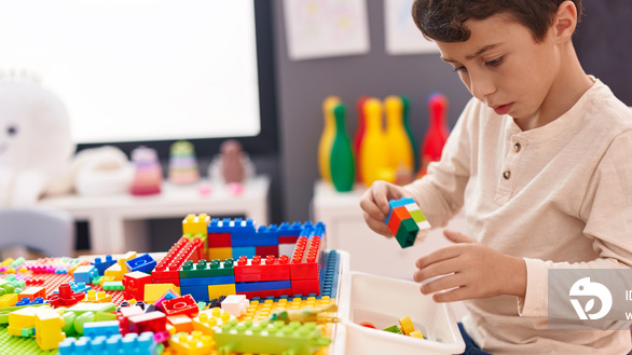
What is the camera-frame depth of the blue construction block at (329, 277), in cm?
84.0
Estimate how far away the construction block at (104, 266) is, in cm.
87.4
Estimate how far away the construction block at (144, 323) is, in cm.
66.0
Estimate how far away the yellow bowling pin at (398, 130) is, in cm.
203.9
